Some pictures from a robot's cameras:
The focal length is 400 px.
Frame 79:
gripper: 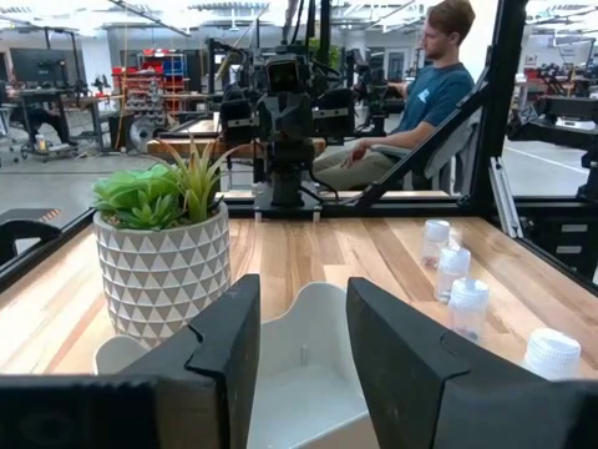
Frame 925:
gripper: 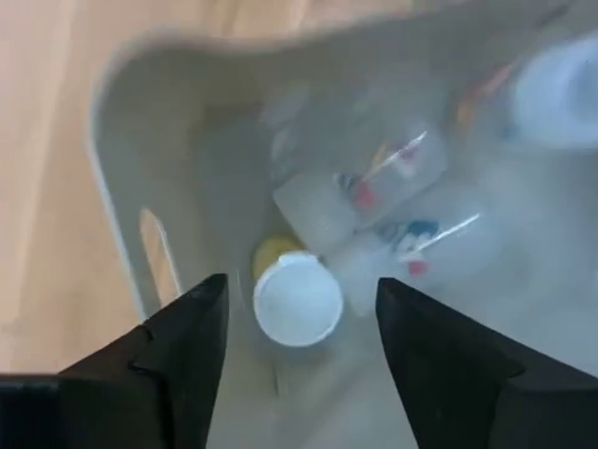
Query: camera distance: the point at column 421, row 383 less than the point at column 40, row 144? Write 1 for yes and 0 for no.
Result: 1
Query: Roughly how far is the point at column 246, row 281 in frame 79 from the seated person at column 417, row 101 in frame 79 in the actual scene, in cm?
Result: 182 cm
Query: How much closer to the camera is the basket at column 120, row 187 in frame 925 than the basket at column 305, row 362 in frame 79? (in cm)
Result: 26 cm
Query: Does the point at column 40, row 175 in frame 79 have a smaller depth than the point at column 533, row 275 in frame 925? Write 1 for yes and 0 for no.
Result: 0
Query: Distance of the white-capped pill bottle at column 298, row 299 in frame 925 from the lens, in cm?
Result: 12 cm
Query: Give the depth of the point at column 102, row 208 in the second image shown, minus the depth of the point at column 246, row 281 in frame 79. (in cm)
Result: 6 cm
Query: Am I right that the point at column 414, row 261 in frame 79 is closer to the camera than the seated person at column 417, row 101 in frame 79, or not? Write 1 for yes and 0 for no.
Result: 1
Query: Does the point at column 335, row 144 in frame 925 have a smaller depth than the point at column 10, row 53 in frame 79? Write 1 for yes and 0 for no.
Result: 1
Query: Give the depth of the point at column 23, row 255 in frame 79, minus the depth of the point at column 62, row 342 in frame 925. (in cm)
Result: 36 cm
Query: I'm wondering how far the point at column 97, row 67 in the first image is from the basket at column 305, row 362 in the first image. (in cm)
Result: 490 cm
